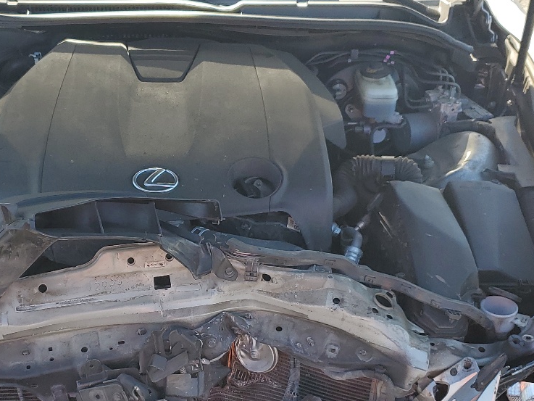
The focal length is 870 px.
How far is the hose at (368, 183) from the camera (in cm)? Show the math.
Endpoints: (333, 207), (420, 170)
Real span ≈ 17.5 cm
Span in pixels = √((420 - 333)² + (207 - 170)²) = 95 px
Distance from the camera = focal length · real span / span in pixels = 870 · 17.5 / 95 = 160.3 cm
